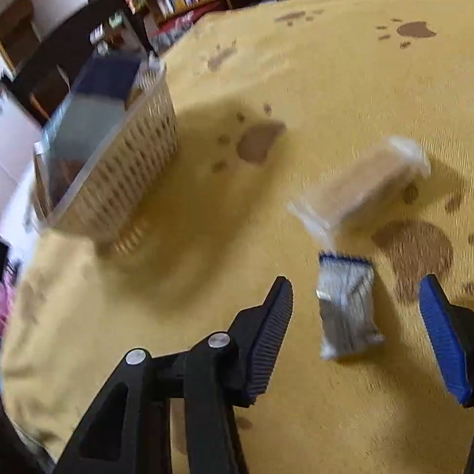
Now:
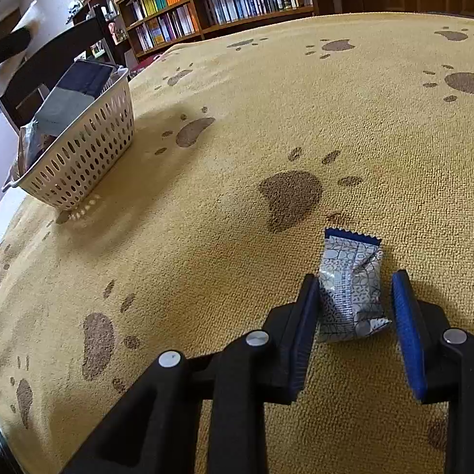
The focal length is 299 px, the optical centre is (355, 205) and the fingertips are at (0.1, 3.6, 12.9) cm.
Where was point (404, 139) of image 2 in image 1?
out of view
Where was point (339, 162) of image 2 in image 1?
[465, 212]
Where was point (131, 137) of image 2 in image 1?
[176, 146]
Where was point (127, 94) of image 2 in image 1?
[167, 95]
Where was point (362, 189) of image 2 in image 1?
out of view
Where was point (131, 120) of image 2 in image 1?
[175, 127]
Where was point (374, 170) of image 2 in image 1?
out of view
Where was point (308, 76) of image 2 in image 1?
[394, 73]
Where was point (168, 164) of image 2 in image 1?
[235, 188]
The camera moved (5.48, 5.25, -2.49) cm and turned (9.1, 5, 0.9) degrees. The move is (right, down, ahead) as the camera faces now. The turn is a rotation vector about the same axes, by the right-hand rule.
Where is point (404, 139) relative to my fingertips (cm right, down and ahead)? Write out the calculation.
Same point in image 1: out of view, so can't triangulate
Estimated depth ≈ 18.5 cm
Right of the camera = (x − centre x) × depth ÷ focal length = (404 − 355) × 18.5 ÷ 299 = 3.0 cm
Down from the camera = (y − centre y) × depth ÷ focal length = (139 − 205) × 18.5 ÷ 299 = -4.1 cm
Offset = (right, down, depth) − fingertips = (3.0, -4.1, 18.5) − (0.1, 3.6, 12.9) = (2.9, -7.7, 5.6) cm
Between the fingers? no
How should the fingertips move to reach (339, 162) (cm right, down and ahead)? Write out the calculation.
Same point in image 1: (465, 212)
Lens distortion: small
Without the rotation = (465, 212) rotated by (-9.1, -5, -0.9) degrees = (438, 258)
Parallax in x = 438 − 339 = 99 px
Pixels from centre = 438 − 355 = 83 px
Depth = (focal length × move right − pixels from centre × move ahead) ÷ parallax = (299 × 5.48 − 83 × (-2.49)) ÷ 99 = (1638.52 − (-206.67)) ÷ 99 = 1845.19 ÷ 99 = 18.6 cm
Right of the camera = (x − centre x) × depth ÷ focal length = (339 − 355) × 18.6 ÷ 299 = -1.0 cm
Down from the camera = (y − centre y) × depth ÷ focal length = (162 − 205) × 18.6 ÷ 299 = -2.7 cm
Offset = (right, down, depth) − fingertips = (-1.0, -2.7, 18.6) − (0.1, 3.6, 12.9) = (-1.1, -6.3, 5.7) cm
Between the fingers? no
